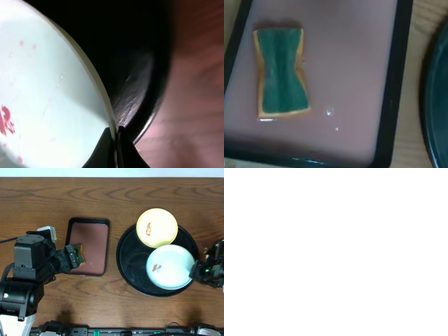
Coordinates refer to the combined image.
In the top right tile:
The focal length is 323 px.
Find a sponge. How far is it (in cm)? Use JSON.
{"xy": [281, 71], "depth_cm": 33.1}
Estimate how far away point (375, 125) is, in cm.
37.4
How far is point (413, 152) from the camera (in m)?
0.387
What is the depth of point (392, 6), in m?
0.415
